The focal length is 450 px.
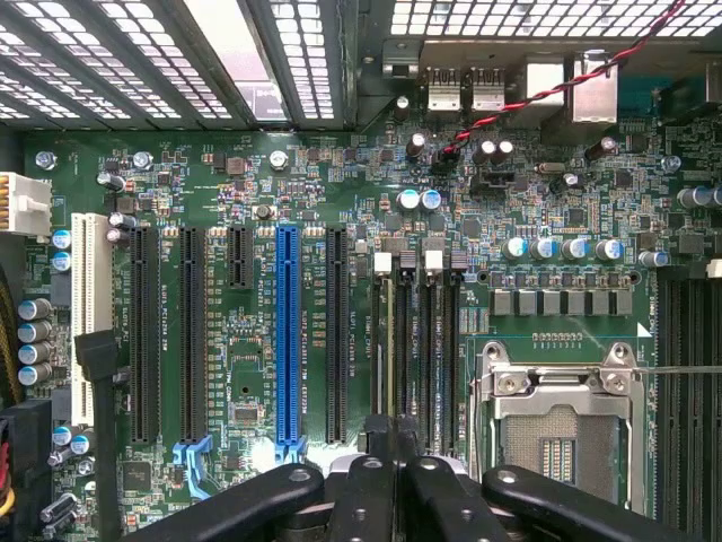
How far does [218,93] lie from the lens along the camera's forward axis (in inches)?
6.07

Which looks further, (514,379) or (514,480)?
(514,379)

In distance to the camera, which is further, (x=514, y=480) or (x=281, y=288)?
(x=281, y=288)

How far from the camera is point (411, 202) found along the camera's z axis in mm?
184

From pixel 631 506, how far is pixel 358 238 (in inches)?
6.48

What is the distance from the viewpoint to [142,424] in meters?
0.183

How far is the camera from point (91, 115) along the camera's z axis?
0.174 metres

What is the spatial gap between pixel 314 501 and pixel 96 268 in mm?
141

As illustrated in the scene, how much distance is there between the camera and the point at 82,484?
0.192 m

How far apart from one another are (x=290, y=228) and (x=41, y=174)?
4.44 inches

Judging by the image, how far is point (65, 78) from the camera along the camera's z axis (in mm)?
142

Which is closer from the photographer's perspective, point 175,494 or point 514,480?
point 514,480

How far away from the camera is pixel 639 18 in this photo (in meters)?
0.144

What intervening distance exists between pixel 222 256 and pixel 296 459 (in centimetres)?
9.0

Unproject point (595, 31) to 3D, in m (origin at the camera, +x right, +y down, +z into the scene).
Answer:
(0.081, -0.084, 0.151)

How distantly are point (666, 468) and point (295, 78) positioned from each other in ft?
0.719

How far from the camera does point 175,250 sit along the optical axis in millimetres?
191

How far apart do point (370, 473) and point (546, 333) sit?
12.5 cm

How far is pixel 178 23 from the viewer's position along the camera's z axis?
4.37 inches

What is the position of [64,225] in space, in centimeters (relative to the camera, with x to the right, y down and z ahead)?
(-12.7, -2.2, 19.0)

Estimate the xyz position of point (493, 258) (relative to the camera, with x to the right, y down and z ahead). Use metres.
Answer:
(0.058, -0.008, 0.192)
